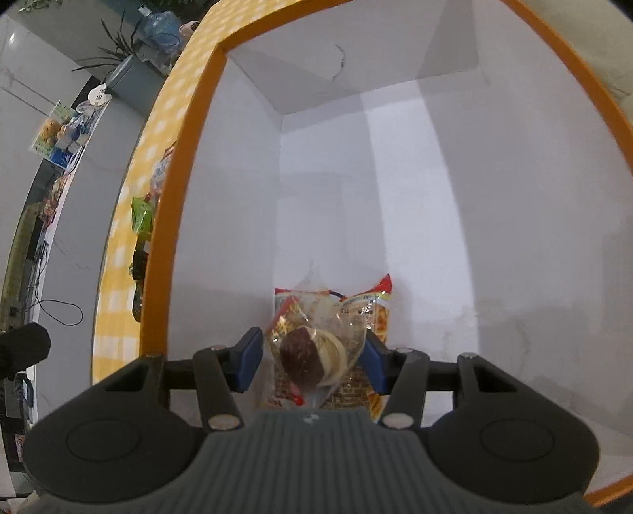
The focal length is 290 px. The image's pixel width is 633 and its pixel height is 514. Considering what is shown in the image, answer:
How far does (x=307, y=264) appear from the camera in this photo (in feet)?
0.699

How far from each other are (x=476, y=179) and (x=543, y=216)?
0.177 ft

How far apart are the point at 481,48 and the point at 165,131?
44.6 cm

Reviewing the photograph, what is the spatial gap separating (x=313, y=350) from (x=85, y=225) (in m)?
1.523

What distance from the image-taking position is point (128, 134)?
137.5 cm

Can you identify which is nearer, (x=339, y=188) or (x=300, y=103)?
(x=339, y=188)

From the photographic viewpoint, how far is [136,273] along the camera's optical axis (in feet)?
0.718

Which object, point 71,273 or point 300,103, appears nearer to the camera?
point 300,103

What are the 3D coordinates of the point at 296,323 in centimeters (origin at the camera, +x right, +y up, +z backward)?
(-0.7, -2.5, -12.9)

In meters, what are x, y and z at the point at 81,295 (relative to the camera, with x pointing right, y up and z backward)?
(-1.086, -0.139, -1.079)

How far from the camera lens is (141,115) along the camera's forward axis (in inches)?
56.97

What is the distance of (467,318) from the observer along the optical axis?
0.155 m

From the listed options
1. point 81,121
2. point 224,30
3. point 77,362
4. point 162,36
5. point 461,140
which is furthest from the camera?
point 162,36

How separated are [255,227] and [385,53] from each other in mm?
176

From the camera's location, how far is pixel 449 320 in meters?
0.160

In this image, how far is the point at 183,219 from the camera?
0.143m

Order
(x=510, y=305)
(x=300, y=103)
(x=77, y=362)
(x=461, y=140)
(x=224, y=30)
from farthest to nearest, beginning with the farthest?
(x=77, y=362) > (x=224, y=30) > (x=300, y=103) > (x=461, y=140) > (x=510, y=305)

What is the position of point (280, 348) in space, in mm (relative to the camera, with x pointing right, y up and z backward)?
(-14, -36, -127)

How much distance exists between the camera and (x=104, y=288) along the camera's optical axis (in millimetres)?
347

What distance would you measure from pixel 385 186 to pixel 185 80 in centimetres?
48.3

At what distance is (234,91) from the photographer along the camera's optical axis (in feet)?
0.637

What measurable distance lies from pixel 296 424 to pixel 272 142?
0.235 meters

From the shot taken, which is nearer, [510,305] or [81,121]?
[510,305]
